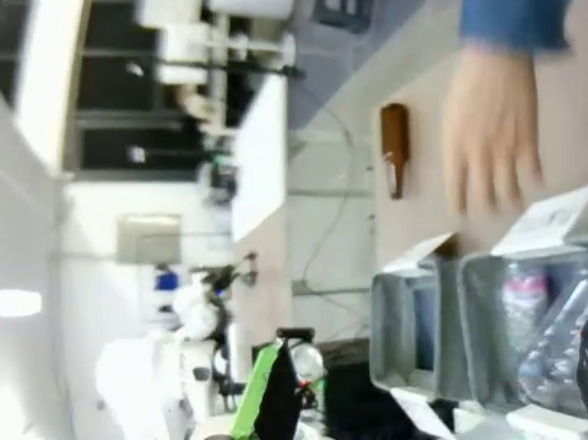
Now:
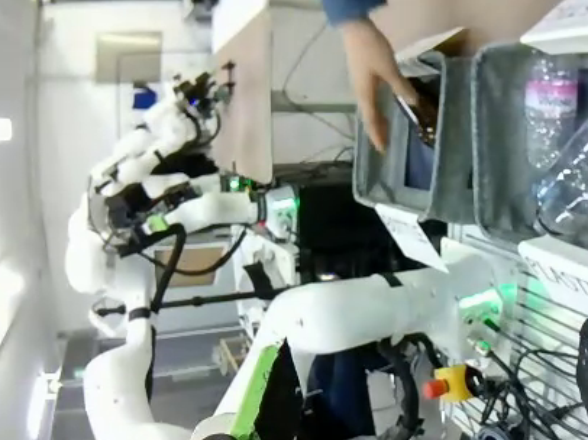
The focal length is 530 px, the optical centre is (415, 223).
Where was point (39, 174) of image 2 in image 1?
[65, 348]
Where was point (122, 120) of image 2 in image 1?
[145, 300]
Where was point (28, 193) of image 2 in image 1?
[54, 365]
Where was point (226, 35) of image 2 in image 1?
[247, 227]
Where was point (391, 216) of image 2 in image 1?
[405, 398]
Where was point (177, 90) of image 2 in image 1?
[204, 282]
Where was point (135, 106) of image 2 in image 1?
[157, 287]
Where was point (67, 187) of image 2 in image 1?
[91, 363]
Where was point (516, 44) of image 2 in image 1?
[488, 255]
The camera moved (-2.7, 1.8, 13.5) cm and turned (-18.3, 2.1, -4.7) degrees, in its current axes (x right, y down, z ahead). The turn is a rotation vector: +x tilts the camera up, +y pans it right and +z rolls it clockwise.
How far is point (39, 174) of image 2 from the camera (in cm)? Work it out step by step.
Same point in image 1: (65, 348)
Lens distortion: too large to triangulate
Depth ≈ 442.9 cm
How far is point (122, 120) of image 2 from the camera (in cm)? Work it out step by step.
Same point in image 1: (145, 300)
Lens distortion: too large to triangulate
Depth ≈ 479.9 cm
